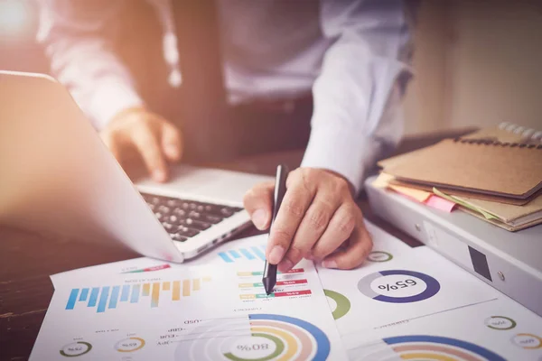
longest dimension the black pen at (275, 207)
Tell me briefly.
Roughly 0.161 meters at its longest.
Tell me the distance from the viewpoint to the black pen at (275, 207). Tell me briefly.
Maybe 0.899 meters.
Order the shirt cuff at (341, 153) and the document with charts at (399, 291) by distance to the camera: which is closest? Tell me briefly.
The document with charts is closer to the camera.
